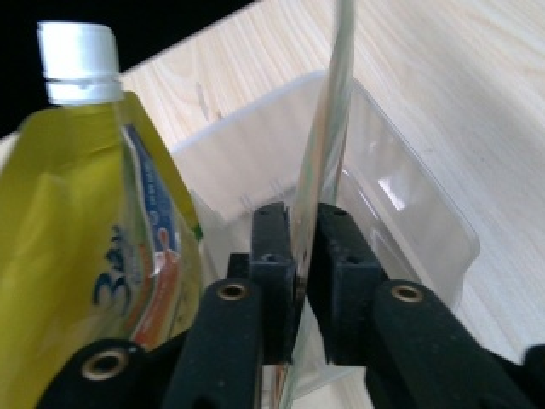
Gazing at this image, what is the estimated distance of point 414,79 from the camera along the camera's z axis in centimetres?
29.7

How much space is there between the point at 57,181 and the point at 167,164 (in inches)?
3.58

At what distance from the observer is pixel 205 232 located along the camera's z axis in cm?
28.6

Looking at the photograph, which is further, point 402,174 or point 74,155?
point 402,174

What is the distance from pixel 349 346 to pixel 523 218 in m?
0.218

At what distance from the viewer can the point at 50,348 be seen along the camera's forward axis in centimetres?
8.3

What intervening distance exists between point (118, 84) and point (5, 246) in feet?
0.191

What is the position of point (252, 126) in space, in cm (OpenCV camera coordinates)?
(-1.2, -4.7, 22.3)

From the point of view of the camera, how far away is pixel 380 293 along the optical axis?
6.9 centimetres

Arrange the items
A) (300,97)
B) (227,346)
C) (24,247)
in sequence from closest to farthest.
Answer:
(227,346) < (24,247) < (300,97)

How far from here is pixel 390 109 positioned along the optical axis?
0.292 meters

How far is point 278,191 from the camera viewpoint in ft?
0.934

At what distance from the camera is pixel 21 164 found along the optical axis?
87mm

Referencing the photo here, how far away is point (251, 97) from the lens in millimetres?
331

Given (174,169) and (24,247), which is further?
(174,169)

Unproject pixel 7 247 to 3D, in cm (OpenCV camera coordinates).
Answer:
(-6.0, 1.0, 8.2)

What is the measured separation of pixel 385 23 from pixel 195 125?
191mm
